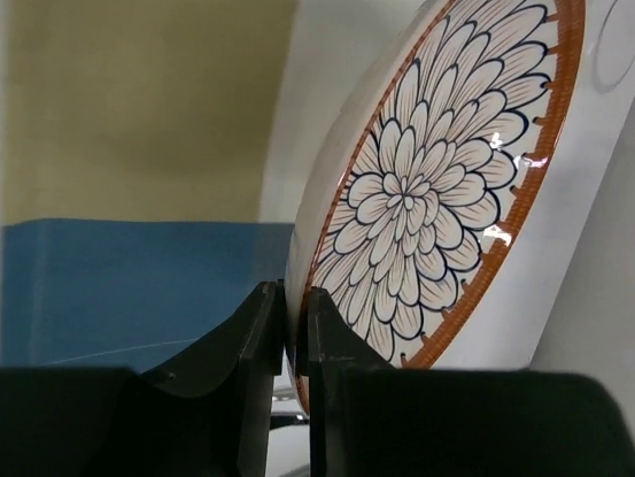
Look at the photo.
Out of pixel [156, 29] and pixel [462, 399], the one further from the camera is pixel [156, 29].
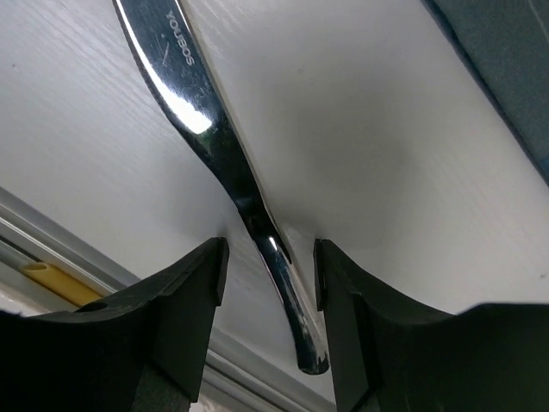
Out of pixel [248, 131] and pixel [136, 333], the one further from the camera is pixel [248, 131].
